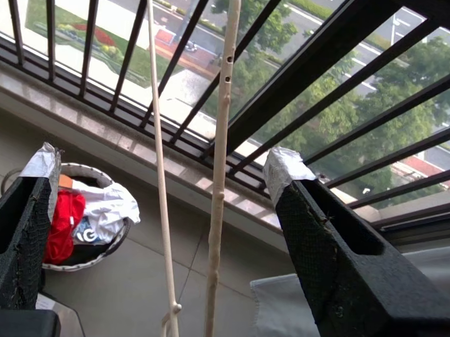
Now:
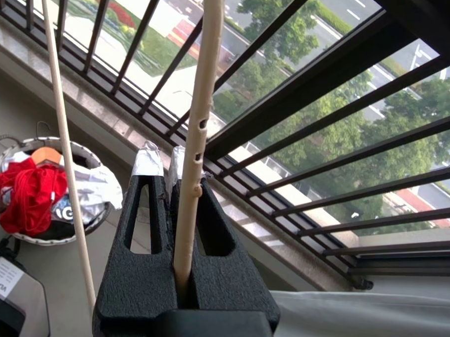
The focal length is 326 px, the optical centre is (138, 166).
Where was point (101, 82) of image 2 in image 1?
[99, 102]
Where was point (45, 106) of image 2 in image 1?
[47, 135]
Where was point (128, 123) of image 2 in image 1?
[131, 137]
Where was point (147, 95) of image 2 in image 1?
[146, 107]
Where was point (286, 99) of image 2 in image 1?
[283, 87]
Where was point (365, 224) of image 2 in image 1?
[381, 197]
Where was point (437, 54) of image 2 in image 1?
[424, 19]
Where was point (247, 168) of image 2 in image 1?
[255, 161]
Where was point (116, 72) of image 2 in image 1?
[112, 90]
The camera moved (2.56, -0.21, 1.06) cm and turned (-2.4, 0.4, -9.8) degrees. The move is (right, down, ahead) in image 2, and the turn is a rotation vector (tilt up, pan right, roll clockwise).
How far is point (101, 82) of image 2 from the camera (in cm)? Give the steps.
Same point in image 1: (99, 102)
Lens distortion: small
Corrected for the turn = (99, 102) rotated by (2.4, -0.4, 9.8) degrees = (109, 82)
Disparity in x = 109 - 101 = 8 px, too small to triangulate
Estimated depth: about 115.5 cm
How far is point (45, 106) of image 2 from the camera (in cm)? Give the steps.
Same point in image 1: (47, 135)
Lens distortion: small
Corrected for the turn = (47, 135) rotated by (2.4, -0.4, 9.8) degrees = (52, 106)
Disparity in x = 52 - 45 = 7 px, too small to triangulate
Estimated depth: about 139.1 cm
